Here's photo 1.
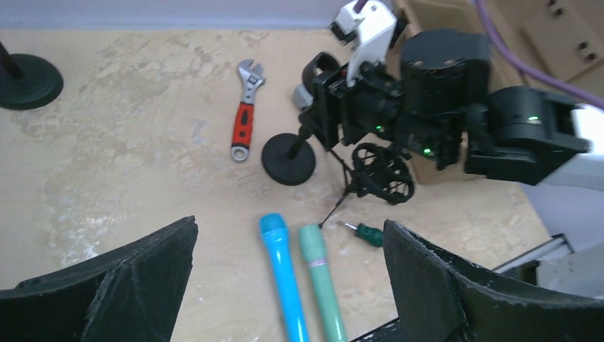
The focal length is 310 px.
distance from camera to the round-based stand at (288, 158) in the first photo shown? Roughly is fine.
597 mm
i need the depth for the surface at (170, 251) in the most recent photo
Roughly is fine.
115 mm
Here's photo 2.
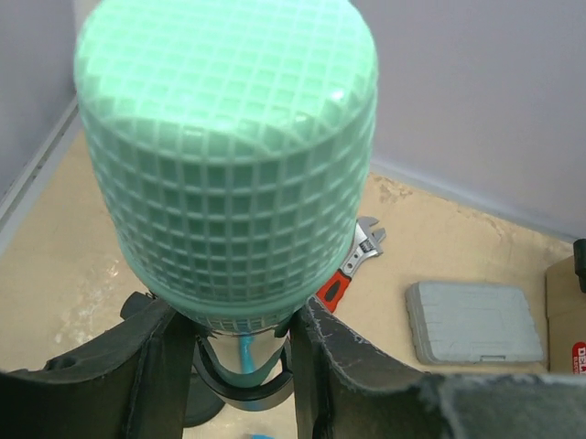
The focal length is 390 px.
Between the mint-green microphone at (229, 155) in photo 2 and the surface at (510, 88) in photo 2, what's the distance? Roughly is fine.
646 mm
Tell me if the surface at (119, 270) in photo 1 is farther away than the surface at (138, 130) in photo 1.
nope
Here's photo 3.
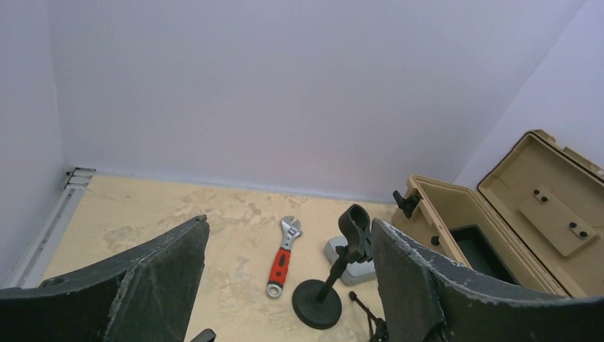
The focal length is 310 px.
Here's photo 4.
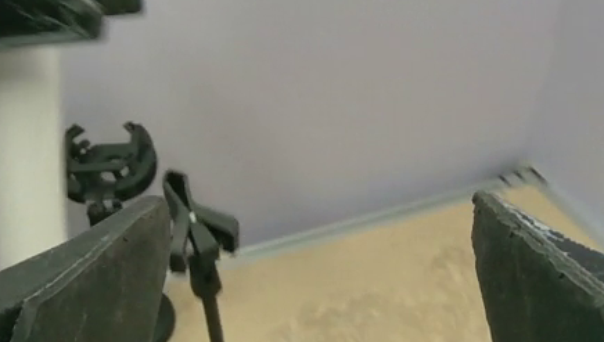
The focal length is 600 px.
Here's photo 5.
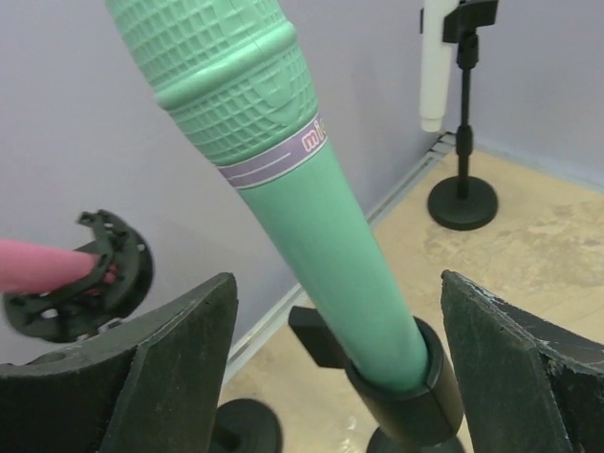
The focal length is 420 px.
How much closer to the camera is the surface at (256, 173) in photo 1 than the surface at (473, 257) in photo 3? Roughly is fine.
260 mm
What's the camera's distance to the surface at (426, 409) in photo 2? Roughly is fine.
38 mm
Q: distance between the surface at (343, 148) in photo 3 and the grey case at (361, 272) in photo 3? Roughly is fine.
367 mm
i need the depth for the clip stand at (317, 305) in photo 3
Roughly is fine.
636 mm
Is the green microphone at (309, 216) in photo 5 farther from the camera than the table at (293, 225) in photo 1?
nope
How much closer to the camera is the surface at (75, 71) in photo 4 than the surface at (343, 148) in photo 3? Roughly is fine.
265 mm
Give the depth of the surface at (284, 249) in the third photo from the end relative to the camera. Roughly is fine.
732 mm
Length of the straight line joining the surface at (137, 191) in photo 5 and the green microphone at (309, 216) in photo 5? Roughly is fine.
359 mm
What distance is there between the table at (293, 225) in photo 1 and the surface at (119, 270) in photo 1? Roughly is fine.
485 mm
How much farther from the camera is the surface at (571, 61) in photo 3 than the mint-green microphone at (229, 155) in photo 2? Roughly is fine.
762 mm
